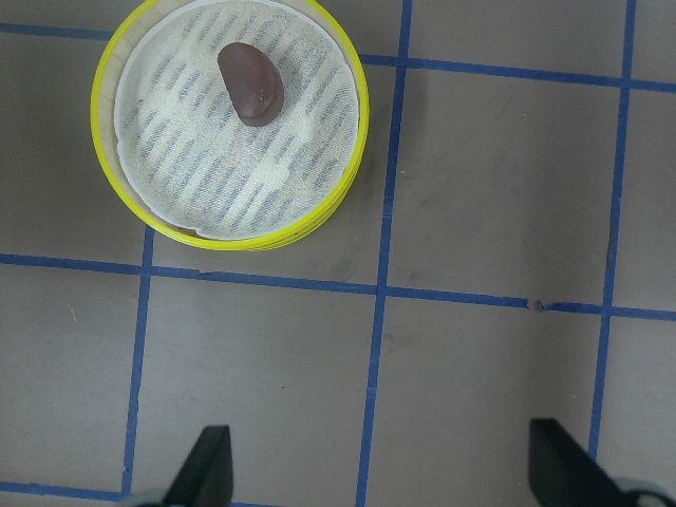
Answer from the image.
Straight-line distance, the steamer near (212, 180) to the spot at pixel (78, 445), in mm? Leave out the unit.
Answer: 319
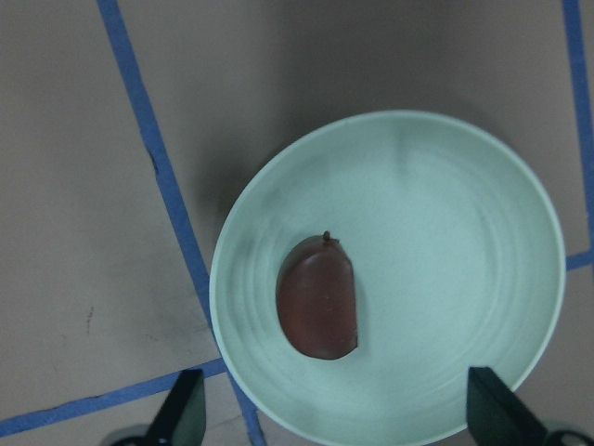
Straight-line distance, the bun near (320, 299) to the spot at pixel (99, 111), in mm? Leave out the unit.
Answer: 151
